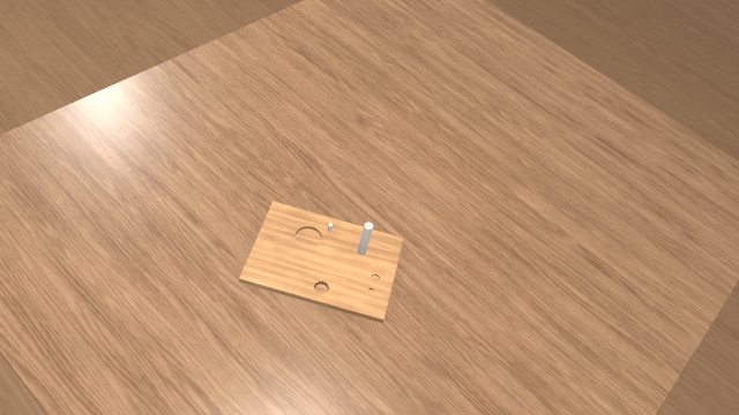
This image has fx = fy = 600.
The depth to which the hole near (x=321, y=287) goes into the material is 0.3 inches.
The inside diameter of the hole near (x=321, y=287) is 0.7 inches.
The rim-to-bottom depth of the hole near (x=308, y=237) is 0.2 inches.
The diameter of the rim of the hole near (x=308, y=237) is 1.4 inches.
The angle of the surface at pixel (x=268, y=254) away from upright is 90°.
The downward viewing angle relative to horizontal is 51°.
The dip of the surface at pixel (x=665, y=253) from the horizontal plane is 0°.
